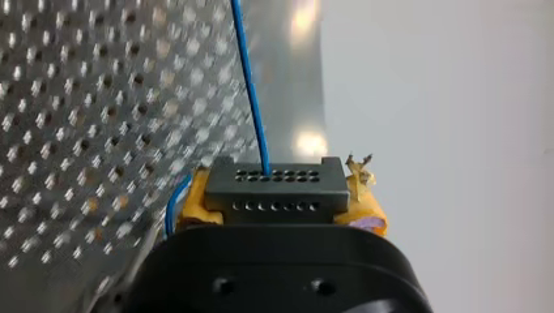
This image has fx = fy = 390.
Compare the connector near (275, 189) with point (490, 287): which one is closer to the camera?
The connector near (275, 189)
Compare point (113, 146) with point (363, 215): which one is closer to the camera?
Point (363, 215)
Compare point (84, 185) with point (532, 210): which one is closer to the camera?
Point (84, 185)
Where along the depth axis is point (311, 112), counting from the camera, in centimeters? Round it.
~31 centimetres
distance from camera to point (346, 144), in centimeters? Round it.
~33 centimetres
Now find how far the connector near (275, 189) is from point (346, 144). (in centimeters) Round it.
~23 centimetres
